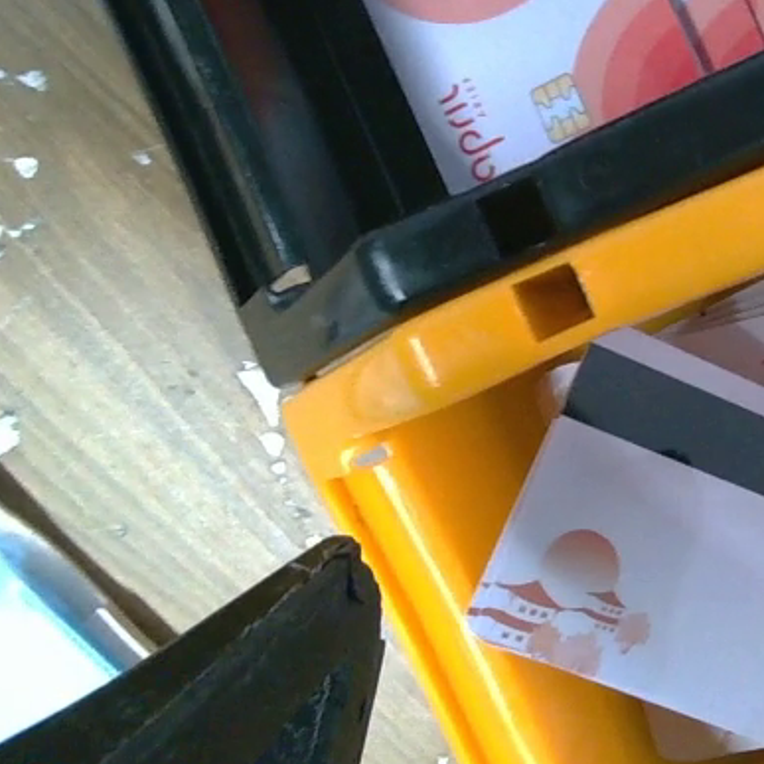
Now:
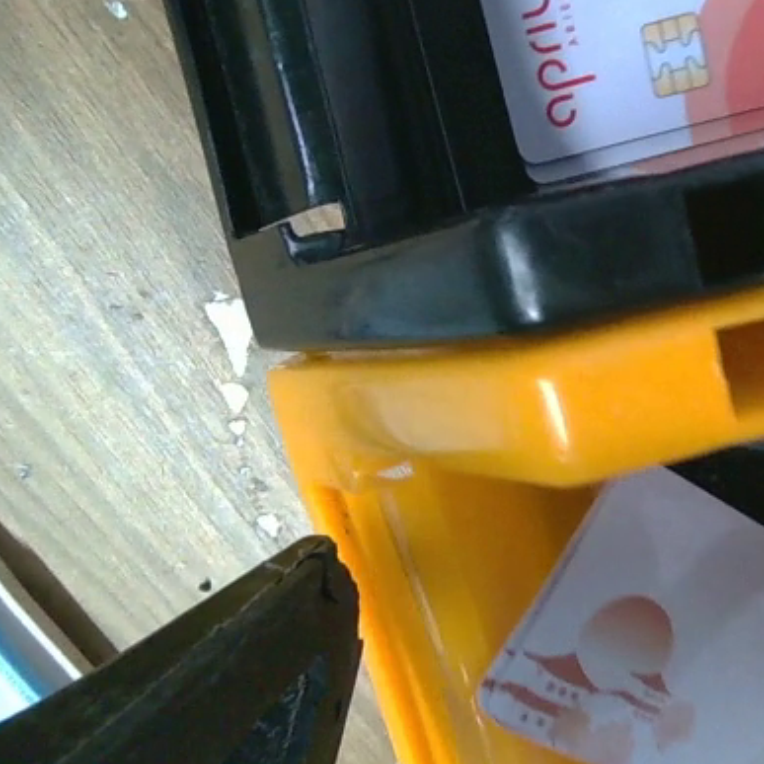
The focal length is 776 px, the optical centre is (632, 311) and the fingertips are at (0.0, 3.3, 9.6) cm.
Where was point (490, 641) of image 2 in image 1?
[470, 579]
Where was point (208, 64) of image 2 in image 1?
[203, 184]
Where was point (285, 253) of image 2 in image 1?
[269, 306]
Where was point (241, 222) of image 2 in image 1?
[244, 294]
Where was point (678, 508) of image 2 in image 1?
[599, 452]
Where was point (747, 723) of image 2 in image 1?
[695, 625]
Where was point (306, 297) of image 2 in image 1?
[288, 334]
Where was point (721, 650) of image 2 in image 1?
[661, 566]
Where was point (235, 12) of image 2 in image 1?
[217, 145]
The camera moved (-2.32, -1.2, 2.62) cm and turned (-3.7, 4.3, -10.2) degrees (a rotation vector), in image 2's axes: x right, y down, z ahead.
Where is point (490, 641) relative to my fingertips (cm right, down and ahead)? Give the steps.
In image 1: (470, 579)
Lens distortion: small
Without the rotation = (470, 579) rotated by (3.7, -4.3, 10.2) degrees = (371, 491)
Shift in y = 491 - 641 = -150 px
Pixels from centre = 491 - 311 = 180 px
Depth = (focal length × move down - pixels from centre × move ahead) / shift = (776 × (-1.2) - 180 × 2.62) / (-150) = (-931.2 - 471.6) / (-150) = -1402.8 / (-150) = 9.4 cm
Right of the camera = (x - centre x) × depth / focal length = (490 - 632) × 9.4 / 776 = -1.7 cm
Down from the camera = (y - centre y) × depth / focal length = (641 - 311) × 9.4 / 776 = 4.0 cm
From the fingertips = (right, down, depth) - fingertips = (-1.7, 4.0, 9.4) - (0.0, 3.3, 9.6) = (-1.7, 0.7, -0.2) cm
Would the fingertips close on that exact spot? yes
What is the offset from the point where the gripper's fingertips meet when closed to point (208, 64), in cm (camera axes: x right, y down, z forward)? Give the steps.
In image 1: (203, 184)
Lens distortion: small
Without the rotation = (203, 184) rotated by (3.7, -4.3, 10.2) degrees = (152, 41)
Shift in x = 152 - 208 = -56 px
Pixels from centre = 152 - 632 = -480 px
Depth = (focal length × move right - pixels from centre × move ahead) / shift = (776 × (-2.32) - (-480) × 2.62) / (-56) = (-1800.32 - (-1257.6)) / (-56) = -542.72 / (-56) = 9.7 cm
Right of the camera = (x - centre x) × depth / focal length = (208 - 632) × 9.7 / 776 = -5.3 cm
Down from the camera = (y - centre y) × depth / focal length = (64 - 311) × 9.7 / 776 = -3.1 cm
From the fingertips = (right, down, depth) - fingertips = (-5.3, -3.1, 9.7) - (0.0, 3.3, 9.6) = (-5.3, -6.4, 0.1) cm
Would the fingertips close on that exact spot? no
